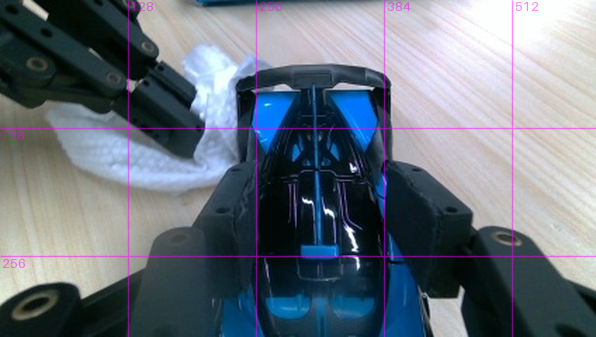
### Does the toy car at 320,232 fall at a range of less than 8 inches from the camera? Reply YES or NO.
YES.

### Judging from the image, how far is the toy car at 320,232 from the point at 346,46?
Approx. 6.2 inches.

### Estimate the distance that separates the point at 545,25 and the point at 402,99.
Approx. 5.1 inches.

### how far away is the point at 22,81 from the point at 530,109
Approx. 9.1 inches.

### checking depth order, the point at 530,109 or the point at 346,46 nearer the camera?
The point at 530,109.

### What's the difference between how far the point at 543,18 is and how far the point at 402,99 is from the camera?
Approx. 1.5 inches.

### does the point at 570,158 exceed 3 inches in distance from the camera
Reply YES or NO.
YES.

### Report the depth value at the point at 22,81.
Approx. 3.9 inches.

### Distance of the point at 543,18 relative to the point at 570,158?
Approx. 4.9 inches.

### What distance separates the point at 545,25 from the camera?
Approx. 8.2 inches.

